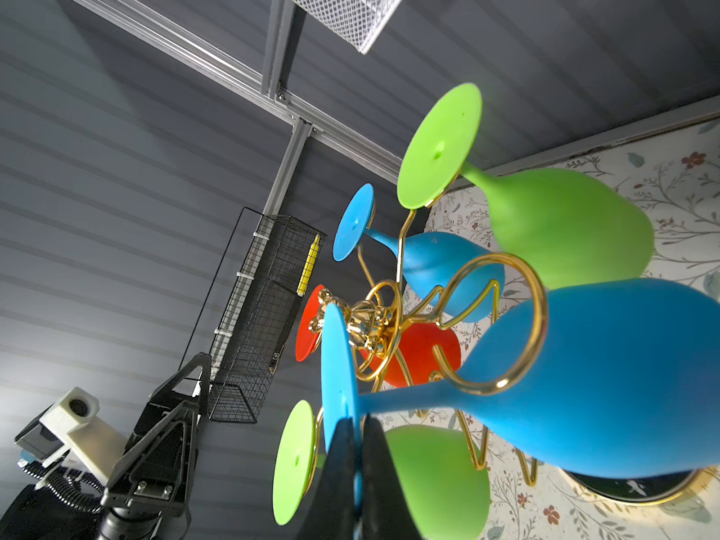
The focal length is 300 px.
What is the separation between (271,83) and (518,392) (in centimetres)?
68.4

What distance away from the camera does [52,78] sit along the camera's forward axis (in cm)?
55.0

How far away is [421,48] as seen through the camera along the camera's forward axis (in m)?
0.428

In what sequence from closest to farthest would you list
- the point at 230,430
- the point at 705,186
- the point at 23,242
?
the point at 705,186, the point at 23,242, the point at 230,430

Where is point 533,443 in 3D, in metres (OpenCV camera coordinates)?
(0.060, 0.056, 0.105)

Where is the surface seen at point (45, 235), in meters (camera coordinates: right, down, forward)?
(-0.586, -0.062, 0.560)

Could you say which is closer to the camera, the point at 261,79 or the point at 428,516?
the point at 428,516

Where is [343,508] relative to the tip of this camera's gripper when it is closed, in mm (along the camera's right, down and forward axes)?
(-2, -3, -34)

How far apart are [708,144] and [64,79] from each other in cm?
97.2

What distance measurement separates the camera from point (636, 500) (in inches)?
10.56

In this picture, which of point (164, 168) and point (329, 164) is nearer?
point (164, 168)

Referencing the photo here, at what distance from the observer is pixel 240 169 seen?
2.218 feet

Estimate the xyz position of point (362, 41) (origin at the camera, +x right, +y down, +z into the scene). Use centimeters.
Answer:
(0.3, -20.4, 28.3)

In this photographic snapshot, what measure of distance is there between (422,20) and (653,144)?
31.8 cm

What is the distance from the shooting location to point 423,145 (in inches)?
8.13

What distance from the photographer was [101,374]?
0.607 metres

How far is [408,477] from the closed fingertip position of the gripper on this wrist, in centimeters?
18.8

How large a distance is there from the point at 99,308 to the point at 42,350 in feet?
0.370

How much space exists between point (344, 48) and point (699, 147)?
1.554 ft

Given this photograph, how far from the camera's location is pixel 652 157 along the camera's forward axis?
359 millimetres

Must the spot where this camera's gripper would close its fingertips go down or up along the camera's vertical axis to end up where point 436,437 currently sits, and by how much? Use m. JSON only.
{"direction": "down", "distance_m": 0.091}

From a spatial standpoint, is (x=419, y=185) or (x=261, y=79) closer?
(x=419, y=185)

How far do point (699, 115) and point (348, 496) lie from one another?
0.515m

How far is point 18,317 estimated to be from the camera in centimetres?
55.4

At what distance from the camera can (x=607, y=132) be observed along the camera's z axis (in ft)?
1.412

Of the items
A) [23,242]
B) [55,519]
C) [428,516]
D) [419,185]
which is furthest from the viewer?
[23,242]

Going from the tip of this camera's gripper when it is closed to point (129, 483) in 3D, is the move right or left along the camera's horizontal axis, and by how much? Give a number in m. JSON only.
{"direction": "left", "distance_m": 0.195}
